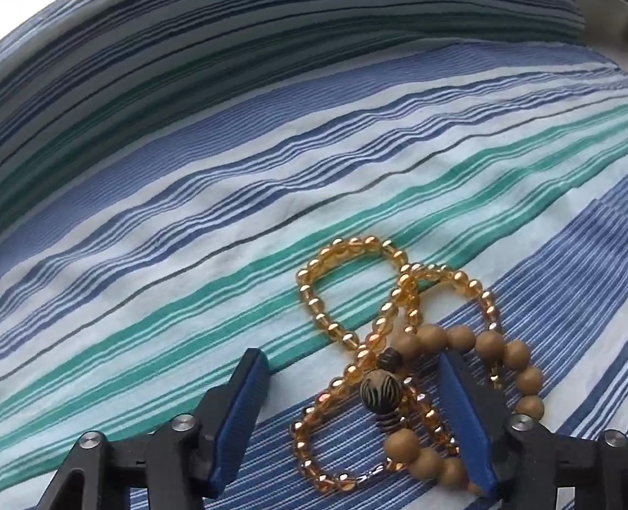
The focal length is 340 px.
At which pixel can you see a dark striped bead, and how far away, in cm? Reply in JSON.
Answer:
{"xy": [381, 392], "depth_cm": 9.8}

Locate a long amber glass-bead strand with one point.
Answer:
[348, 257]

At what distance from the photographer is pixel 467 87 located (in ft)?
0.73

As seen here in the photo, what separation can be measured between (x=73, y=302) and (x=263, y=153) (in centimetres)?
13.6

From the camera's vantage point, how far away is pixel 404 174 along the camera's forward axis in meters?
0.17

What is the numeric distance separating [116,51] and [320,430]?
0.26 metres

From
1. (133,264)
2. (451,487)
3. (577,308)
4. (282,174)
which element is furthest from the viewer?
(282,174)

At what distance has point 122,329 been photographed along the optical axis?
13.7cm

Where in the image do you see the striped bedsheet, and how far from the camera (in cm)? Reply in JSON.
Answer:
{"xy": [134, 246], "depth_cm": 16.2}

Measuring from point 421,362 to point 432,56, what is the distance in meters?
0.26

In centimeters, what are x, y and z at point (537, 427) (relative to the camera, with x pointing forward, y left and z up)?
(6.2, -5.4, -4.3)

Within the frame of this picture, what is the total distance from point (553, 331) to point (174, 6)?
30.3 centimetres

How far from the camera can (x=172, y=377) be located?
0.404 ft

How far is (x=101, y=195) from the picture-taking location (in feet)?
0.62

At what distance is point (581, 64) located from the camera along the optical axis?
0.915 feet

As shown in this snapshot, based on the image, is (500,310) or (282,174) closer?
(500,310)

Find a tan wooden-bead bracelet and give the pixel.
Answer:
(513, 362)

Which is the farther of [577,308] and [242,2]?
[242,2]

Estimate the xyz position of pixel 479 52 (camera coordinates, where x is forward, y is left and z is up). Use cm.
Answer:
(25.9, -15.4, 20.1)

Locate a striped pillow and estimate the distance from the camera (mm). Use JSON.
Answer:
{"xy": [299, 16], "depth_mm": 224}

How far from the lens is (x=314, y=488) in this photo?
0.10 metres

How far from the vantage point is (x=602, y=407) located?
0.09 meters
